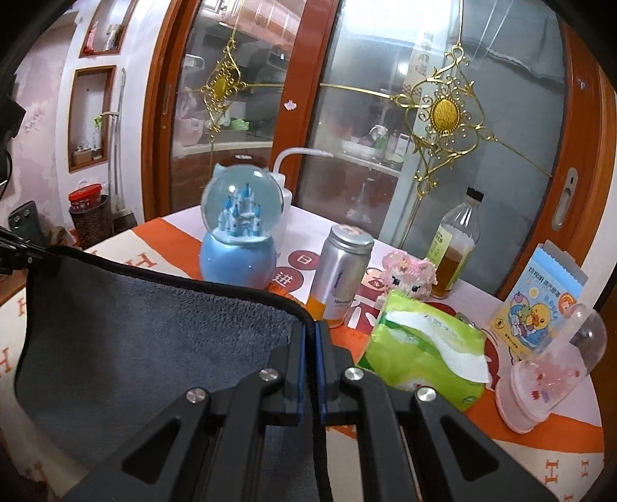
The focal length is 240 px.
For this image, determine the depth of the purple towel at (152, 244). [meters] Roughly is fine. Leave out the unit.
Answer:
Not found
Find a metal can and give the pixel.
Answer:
(341, 274)
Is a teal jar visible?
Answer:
Nope
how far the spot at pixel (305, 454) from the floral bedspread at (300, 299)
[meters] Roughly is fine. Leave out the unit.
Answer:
Not in the image
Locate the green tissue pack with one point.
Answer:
(424, 351)
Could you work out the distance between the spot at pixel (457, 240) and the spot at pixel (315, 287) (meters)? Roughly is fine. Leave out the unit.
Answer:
0.24
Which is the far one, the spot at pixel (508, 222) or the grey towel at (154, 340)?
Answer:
spot at pixel (508, 222)
